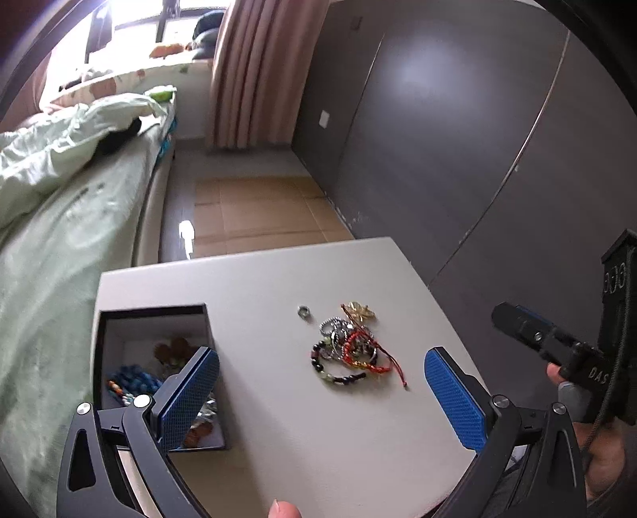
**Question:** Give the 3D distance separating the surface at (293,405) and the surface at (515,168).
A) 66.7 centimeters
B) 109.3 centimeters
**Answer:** A) 66.7 centimeters

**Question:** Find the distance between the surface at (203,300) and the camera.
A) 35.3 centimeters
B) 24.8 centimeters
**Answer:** B) 24.8 centimeters

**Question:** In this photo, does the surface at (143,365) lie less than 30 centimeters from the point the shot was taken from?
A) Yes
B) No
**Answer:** A) Yes

